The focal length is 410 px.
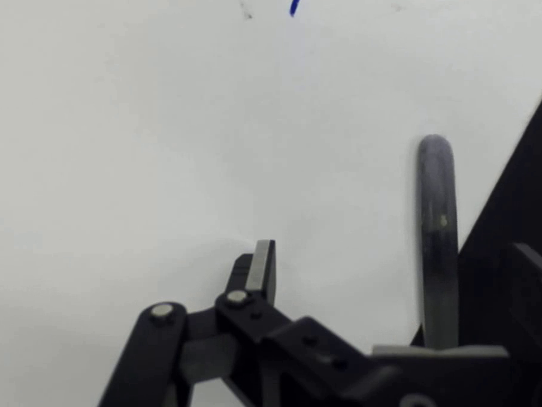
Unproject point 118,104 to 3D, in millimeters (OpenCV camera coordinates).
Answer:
(-57, -37, 160)

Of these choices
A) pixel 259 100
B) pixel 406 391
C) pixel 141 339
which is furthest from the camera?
pixel 259 100

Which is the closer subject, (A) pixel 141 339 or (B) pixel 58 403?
(A) pixel 141 339

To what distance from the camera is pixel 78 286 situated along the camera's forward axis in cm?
16.8

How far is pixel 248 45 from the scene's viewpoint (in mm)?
156

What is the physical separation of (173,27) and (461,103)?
0.373ft

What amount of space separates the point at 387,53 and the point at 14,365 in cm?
19.2

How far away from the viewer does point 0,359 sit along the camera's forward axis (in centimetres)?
17.2

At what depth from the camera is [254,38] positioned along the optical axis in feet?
0.511

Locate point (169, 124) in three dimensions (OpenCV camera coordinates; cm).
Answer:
(-3.8, -3.0, 16.0)

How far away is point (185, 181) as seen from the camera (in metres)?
0.162

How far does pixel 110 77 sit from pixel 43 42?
0.087 feet

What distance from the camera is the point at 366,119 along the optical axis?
6.21 inches

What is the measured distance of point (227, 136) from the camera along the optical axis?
160 millimetres

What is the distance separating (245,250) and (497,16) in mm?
134

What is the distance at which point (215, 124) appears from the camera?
0.160 metres

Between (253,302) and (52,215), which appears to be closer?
(253,302)

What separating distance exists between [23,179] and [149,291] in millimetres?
64

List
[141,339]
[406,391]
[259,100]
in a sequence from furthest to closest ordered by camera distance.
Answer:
[259,100], [141,339], [406,391]

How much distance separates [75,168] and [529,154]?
0.177 m

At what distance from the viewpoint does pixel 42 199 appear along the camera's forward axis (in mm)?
165

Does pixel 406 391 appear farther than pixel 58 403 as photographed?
No

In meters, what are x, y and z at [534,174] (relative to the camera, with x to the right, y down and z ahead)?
(0.106, -0.012, 0.157)
